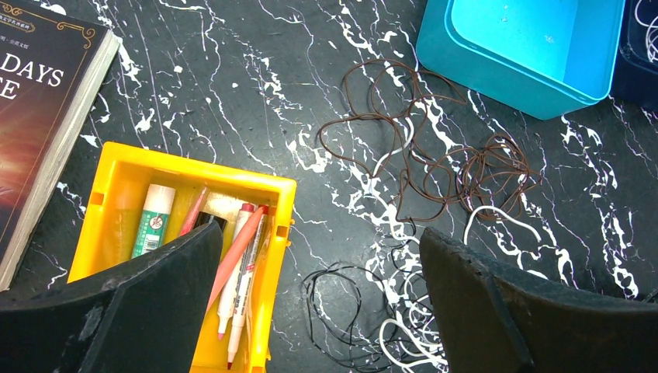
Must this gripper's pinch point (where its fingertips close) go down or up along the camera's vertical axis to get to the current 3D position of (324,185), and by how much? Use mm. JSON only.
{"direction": "up", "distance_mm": 22}

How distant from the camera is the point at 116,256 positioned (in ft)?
0.764

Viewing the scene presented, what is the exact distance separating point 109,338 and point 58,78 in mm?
261

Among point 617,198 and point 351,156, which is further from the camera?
point 617,198

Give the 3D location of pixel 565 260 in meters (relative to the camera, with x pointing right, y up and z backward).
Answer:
(0.266, -0.078, -0.364)

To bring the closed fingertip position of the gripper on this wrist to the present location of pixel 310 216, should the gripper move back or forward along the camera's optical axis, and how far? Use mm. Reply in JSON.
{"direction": "forward", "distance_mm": 153}

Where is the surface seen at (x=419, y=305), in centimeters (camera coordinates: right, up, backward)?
(9.2, -11.0, -32.0)

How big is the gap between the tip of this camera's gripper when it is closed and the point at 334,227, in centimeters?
15.9

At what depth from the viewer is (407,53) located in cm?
34.1

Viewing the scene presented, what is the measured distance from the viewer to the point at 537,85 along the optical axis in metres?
0.316

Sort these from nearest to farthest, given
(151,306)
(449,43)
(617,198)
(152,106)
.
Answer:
(151,306)
(152,106)
(449,43)
(617,198)

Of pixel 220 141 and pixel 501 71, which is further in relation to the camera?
pixel 501 71

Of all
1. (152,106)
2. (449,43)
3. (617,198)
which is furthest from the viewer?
(617,198)

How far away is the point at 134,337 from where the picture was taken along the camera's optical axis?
8.1 cm

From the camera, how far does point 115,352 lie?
2.92 inches

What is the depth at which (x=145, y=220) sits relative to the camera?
25.1 centimetres

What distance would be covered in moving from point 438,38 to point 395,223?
0.176 m

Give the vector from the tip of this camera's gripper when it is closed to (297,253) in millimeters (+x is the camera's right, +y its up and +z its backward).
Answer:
(-20, -39, -148)

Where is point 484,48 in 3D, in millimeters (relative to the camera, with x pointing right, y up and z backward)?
(143, 124, -293)

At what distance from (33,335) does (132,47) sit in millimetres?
291

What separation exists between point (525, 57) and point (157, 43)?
38.1 centimetres

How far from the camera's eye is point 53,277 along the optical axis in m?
0.252

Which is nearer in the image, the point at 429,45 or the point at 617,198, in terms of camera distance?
the point at 429,45

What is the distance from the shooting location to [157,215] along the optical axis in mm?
254

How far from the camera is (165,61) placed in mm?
286

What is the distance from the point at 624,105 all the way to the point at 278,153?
42.8 centimetres

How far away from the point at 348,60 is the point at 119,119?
0.691ft
